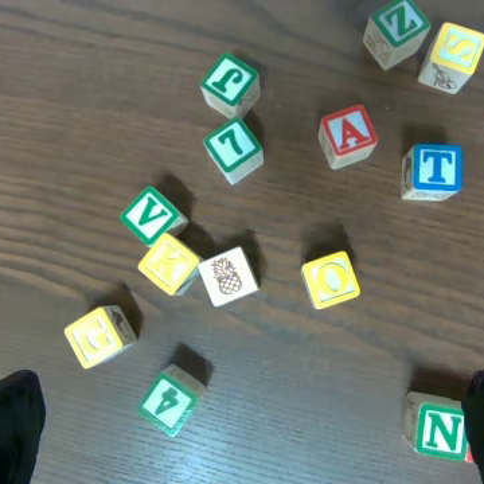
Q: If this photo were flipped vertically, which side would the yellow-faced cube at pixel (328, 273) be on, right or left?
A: Right.
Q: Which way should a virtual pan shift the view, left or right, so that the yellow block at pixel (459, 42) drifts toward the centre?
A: Right.
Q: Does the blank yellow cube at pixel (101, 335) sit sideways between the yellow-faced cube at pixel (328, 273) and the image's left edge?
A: Yes.
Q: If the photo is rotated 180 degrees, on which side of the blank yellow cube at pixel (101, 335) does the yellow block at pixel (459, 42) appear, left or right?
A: Left.
